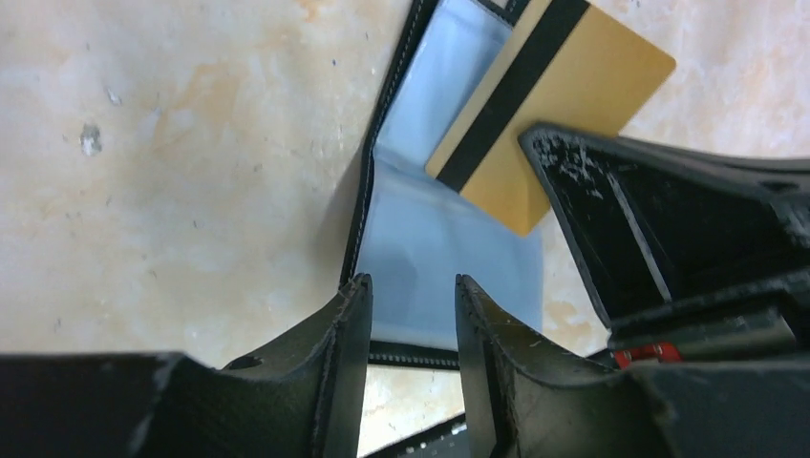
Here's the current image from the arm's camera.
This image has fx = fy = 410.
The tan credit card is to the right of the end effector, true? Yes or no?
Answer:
Yes.
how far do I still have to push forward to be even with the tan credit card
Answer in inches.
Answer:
2.2 inches.
